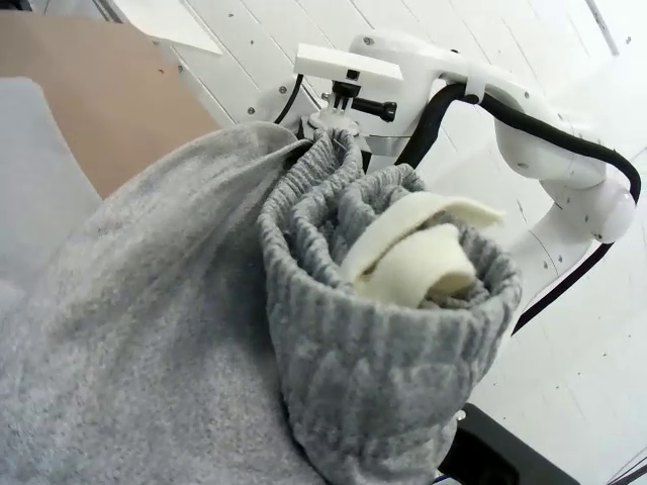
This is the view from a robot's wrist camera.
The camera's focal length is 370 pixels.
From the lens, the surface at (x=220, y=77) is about 143.9 cm away.
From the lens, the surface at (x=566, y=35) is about 122.1 cm away.
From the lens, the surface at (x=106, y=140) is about 35.4 cm away.
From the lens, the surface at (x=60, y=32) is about 34.9 cm away.
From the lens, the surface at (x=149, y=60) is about 56.1 cm away.
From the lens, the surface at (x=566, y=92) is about 133.4 cm away.
